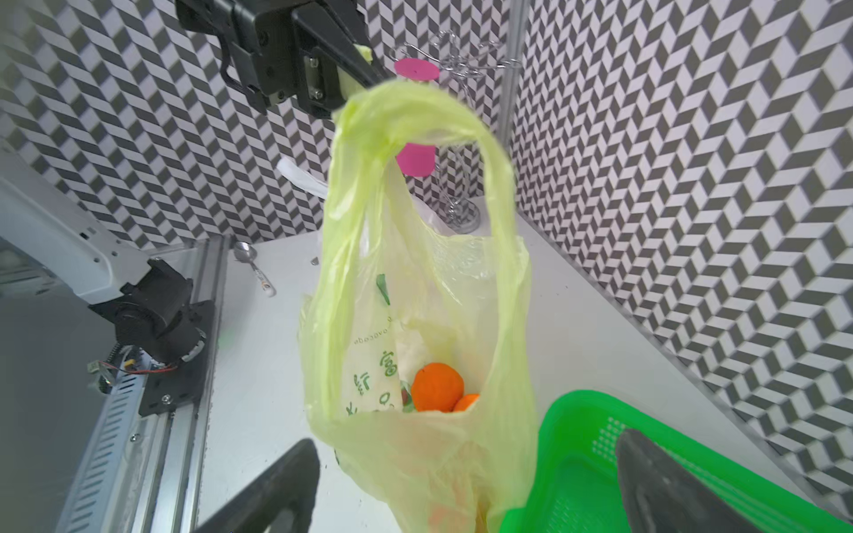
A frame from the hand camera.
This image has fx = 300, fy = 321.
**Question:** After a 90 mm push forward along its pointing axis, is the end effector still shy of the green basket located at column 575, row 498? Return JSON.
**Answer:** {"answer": true}

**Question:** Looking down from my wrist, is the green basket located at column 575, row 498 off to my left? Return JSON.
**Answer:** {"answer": false}

